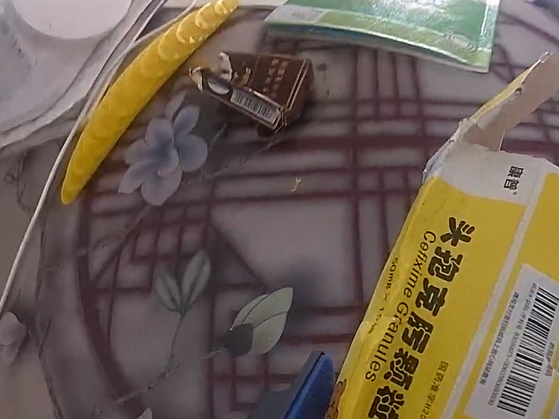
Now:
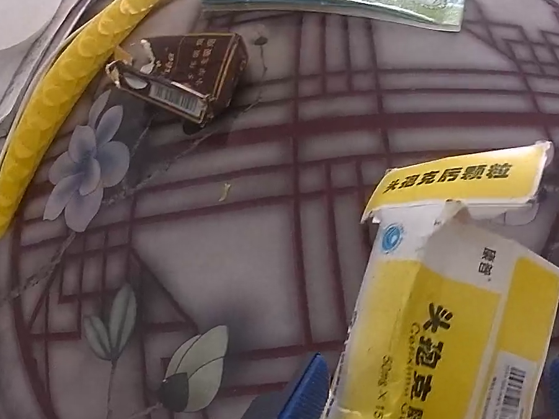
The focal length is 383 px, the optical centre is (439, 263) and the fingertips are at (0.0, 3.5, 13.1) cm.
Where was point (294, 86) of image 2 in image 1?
[352, 107]
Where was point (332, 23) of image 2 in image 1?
[383, 58]
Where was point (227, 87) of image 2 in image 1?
[299, 101]
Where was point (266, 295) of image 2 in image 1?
[328, 266]
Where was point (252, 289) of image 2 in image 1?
[316, 261]
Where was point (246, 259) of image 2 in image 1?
[312, 238]
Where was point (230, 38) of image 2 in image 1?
[302, 61]
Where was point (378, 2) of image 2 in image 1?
[421, 43]
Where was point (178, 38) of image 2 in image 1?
[254, 56]
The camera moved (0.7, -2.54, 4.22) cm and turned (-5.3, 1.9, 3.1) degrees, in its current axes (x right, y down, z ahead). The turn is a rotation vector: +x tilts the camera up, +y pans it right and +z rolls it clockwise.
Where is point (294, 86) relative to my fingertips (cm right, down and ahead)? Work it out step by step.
Match in image 1: (352, 107)
Lens distortion: too large to triangulate
Depth ≈ 17.5 cm
Right of the camera ≈ -7.6 cm
Down from the camera ≈ -9.3 cm
Offset = (right, down, depth) - fingertips = (-7.6, -9.3, 17.5) - (0.0, 3.5, 13.1) = (-7.6, -12.8, 4.4) cm
Between the fingers? no
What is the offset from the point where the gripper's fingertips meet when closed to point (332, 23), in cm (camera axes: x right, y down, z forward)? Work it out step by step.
Match in image 1: (383, 58)
Lens distortion: too large to triangulate
Depth ≈ 19.6 cm
Right of the camera ≈ -6.6 cm
Down from the camera ≈ -14.9 cm
Offset = (right, down, depth) - fingertips = (-6.6, -14.9, 19.6) - (0.0, 3.5, 13.1) = (-6.6, -18.4, 6.5) cm
Between the fingers? no
